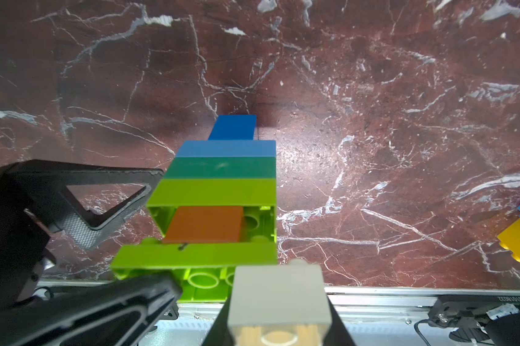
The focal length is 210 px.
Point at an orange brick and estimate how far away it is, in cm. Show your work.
Position in the image: (200, 224)
Edge pixels: (169, 225), (243, 224)
Apparent size = sqrt((243 - 169)**2 + (225 - 224)**2) = 74 px
Actual size ~ 3.3 cm
Distance from the camera = focal length * actual size / apparent size = 210 * 3.3 / 74 = 9.4 cm
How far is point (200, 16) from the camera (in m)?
0.15
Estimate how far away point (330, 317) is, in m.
0.07
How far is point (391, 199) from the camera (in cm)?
22.3
